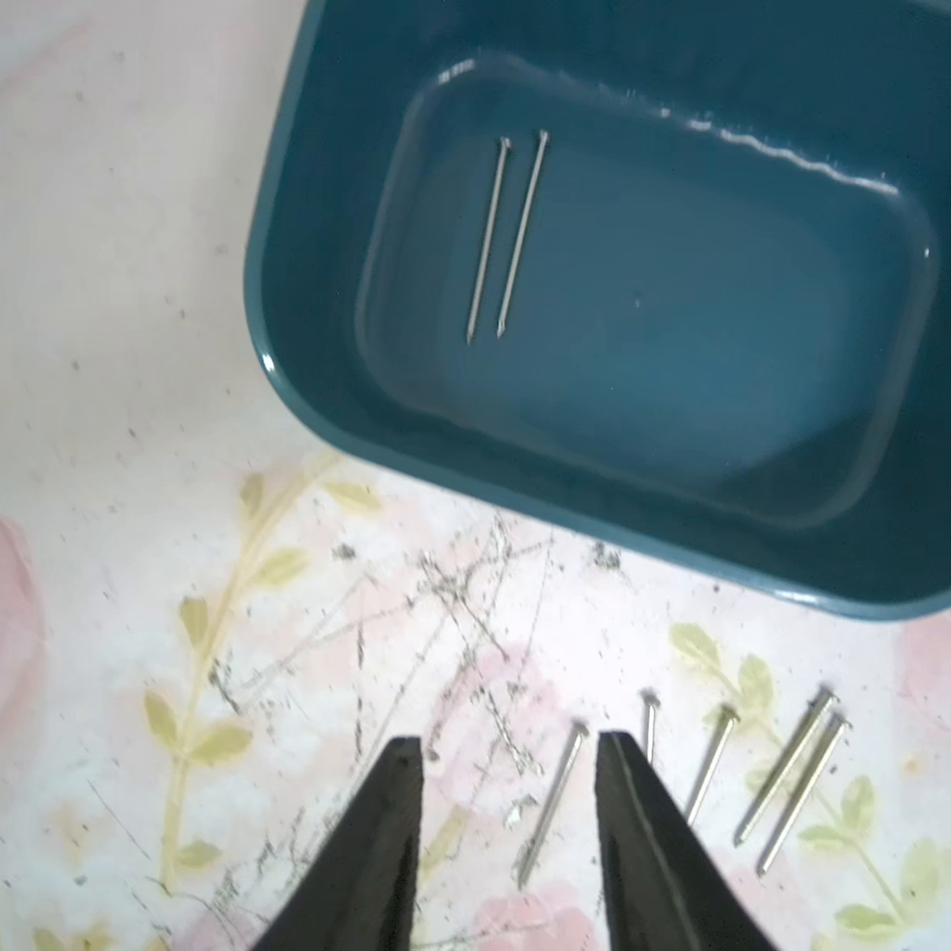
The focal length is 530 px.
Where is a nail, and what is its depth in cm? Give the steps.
Position in the image: (823, 701)
Edge pixels: (736, 845), (829, 690)
Apparent span = √((829 - 736)² + (845 - 690)²) = 181 px
Physical span ≈ 7.4 cm
Depth = focal length × physical span / apparent span = 530 × 7.4 / 181 = 21.7 cm
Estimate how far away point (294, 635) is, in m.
0.230
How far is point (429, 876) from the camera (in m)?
0.235
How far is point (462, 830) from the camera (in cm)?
23.3
